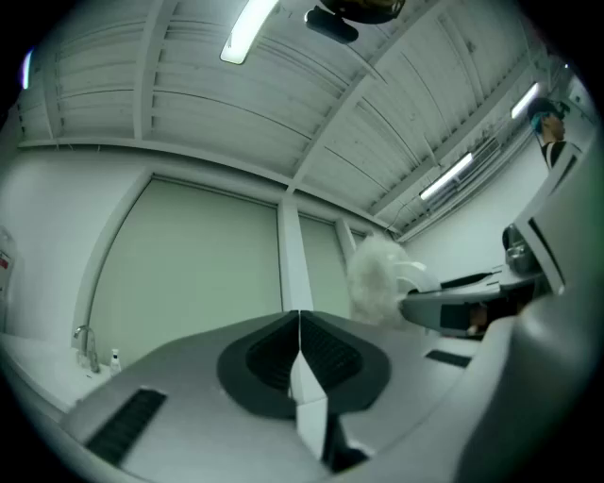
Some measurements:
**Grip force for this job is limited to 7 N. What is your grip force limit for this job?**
7 N

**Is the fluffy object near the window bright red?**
No, the fluffy object is a pale whitish colour.

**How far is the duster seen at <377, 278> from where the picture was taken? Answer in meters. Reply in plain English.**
The camera depth at the duster seen at <377, 278> is 0.146 meters.

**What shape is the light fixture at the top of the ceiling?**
A long, thin rectangle

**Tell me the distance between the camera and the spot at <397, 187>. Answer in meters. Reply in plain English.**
The camera depth at the spot at <397, 187> is 2.000 meters.

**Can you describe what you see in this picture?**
A fisheye view of a room with a beamed ceiling, strip lights, large pale window panels, a tap at the left, a pale fluffy object, a person at the right edge, and grey and black gripper parts in the foreground.

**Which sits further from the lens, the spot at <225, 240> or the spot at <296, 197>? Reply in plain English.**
Between the spot at <225, 240> and the spot at <296, 197>, the one that lies farther from the camera is the spot at <296, 197>.

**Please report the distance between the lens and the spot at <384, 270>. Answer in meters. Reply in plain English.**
From where the picture was taken, the spot at <384, 270> is about 0.146 meters away.

